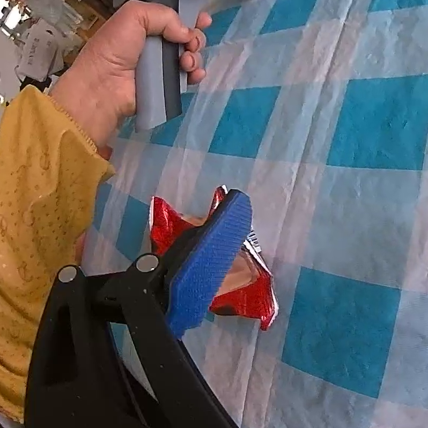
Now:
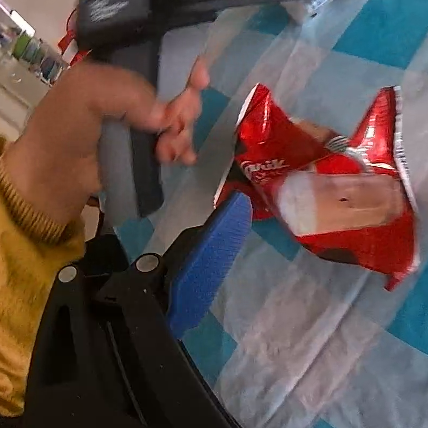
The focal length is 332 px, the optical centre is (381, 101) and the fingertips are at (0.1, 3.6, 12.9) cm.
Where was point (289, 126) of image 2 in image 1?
[183, 223]
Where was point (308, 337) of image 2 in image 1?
[237, 376]
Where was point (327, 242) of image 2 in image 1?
[219, 302]
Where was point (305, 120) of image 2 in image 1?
[194, 216]
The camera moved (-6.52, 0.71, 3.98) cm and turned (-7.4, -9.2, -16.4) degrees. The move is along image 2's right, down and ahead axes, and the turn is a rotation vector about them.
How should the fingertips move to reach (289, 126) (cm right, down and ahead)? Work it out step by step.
In image 1: (183, 223)
Lens distortion: too large to triangulate
Depth by eye ≈ 15.8 cm
Right of the camera ≈ -4.5 cm
Down from the camera ≈ 1.3 cm
Offset = (right, down, depth) - fingertips = (-4.5, 1.3, 15.8) - (0.1, 3.6, 12.9) = (-4.6, -2.3, 2.9) cm
Would closing now pinch that exact spot? no
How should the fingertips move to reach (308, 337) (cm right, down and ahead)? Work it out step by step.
In image 1: (237, 376)
Lens distortion: too large to triangulate
Depth by eye ≈ 11.7 cm
Right of the camera ≈ -3.2 cm
Down from the camera ≈ 10.5 cm
Offset = (right, down, depth) - fingertips = (-3.2, 10.5, 11.7) - (0.1, 3.6, 12.9) = (-3.3, 6.9, -1.2) cm
Would closing now pinch that exact spot? no
